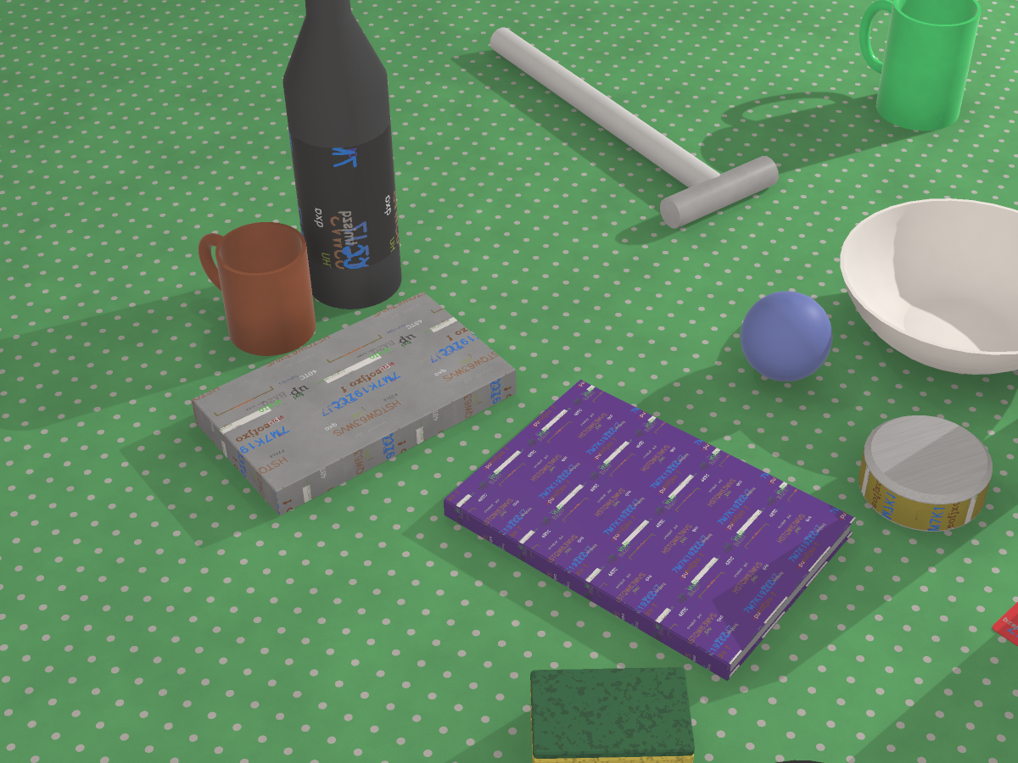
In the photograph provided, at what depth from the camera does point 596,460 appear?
3.465ft

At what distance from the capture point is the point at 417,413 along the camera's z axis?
3.546 feet

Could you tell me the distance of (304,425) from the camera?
3.520 feet

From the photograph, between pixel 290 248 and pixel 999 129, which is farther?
pixel 999 129

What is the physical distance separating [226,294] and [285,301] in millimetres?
46

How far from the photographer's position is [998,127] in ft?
4.592

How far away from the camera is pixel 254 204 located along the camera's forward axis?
4.330 ft

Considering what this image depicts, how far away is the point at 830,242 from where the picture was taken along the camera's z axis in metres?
1.270

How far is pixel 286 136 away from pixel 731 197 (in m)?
0.413

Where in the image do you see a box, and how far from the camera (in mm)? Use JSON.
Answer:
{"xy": [352, 400], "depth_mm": 1092}

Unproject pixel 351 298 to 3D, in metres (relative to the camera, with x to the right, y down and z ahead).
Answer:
(-0.124, -0.065, 1.203)

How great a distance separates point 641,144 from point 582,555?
1.609 ft

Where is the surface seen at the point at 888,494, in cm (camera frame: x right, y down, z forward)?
(25.2, 7.5, 101.4)

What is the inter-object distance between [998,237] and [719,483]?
35.0 cm

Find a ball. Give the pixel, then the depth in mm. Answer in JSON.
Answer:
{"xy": [786, 336], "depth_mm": 1094}

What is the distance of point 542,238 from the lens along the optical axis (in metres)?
1.278

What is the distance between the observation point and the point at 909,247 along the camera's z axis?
1.216 meters

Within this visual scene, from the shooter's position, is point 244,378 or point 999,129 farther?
point 999,129

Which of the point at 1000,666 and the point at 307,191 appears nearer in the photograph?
the point at 1000,666
